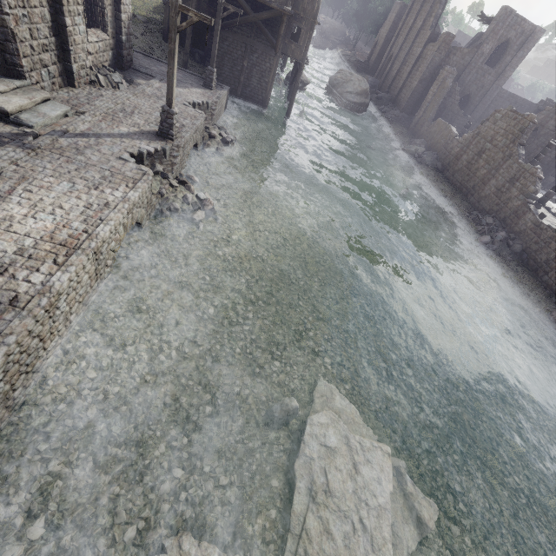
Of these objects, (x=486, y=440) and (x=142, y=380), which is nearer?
(x=142, y=380)

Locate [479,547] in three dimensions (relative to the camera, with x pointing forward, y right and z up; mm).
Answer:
(7727, 5614, -7497)

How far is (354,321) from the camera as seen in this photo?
12.0 meters

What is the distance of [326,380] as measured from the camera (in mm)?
9422

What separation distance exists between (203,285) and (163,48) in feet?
83.7

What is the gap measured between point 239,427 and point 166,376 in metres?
2.45

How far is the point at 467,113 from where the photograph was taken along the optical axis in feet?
128

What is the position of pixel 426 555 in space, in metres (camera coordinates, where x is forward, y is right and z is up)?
(6.98, 3.74, -6.97)

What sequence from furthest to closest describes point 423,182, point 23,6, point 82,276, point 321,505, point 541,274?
point 423,182, point 541,274, point 23,6, point 82,276, point 321,505

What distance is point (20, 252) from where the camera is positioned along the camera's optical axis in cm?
673

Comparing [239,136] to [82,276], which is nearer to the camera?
[82,276]

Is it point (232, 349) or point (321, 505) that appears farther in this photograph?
point (232, 349)

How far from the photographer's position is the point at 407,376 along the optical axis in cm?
1093

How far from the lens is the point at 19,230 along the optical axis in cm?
713

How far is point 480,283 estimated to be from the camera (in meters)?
17.6

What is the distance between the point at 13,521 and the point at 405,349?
12.5 meters

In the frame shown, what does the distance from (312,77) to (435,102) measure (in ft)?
68.3

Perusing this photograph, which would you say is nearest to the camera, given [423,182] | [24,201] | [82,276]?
[82,276]

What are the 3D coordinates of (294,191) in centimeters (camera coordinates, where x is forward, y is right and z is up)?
(1803, 104, 561)

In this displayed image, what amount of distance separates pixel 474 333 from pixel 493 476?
6950mm

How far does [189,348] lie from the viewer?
27.9ft

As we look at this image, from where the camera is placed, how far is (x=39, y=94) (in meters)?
11.0

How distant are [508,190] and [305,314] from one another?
73.0ft
